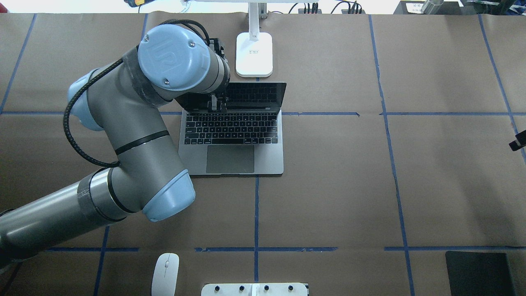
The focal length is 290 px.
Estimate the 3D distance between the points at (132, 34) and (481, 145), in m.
1.184
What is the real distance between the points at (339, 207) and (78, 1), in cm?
131.3
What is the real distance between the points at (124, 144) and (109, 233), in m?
0.514
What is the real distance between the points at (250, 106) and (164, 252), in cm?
47.8
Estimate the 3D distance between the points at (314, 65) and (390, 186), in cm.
45.7
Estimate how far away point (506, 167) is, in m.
0.847
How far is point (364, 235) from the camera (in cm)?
77.0
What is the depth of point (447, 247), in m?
0.764
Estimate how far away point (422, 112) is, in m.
0.901
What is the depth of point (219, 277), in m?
0.732
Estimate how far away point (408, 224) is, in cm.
78.6
